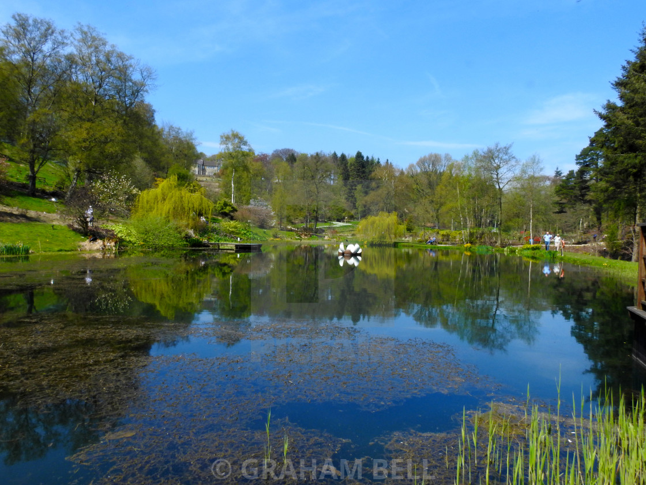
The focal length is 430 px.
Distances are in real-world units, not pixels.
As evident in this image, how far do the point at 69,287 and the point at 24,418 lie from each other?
28.9 ft

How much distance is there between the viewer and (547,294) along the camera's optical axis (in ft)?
44.3

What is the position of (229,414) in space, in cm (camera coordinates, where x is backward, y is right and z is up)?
(-447, -98, -180)

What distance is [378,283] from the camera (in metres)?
15.2

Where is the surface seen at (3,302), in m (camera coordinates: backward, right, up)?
(-9.70, -7.27, -1.37)

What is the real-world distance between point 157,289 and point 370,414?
9.51 m

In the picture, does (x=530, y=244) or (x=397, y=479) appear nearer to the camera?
(x=397, y=479)

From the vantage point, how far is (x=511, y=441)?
4.02 m

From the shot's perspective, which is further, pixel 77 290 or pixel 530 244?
pixel 530 244

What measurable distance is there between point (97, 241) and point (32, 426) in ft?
78.1

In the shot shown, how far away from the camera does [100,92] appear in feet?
117

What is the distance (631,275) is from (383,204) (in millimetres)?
40376

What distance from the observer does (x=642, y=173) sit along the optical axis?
2038 cm

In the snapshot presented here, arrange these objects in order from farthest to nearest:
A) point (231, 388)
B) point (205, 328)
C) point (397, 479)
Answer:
point (205, 328) → point (231, 388) → point (397, 479)

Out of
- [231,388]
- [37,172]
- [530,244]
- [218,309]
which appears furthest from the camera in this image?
[530,244]

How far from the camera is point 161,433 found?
159 inches

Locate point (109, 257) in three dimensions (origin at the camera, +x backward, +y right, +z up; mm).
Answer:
(-21516, -10792, -743)

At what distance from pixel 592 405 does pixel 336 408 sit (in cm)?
299

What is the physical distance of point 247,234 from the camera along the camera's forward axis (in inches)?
1698

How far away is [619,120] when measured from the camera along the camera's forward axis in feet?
61.1

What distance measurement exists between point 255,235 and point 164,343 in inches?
1551

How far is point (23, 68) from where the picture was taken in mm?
30969
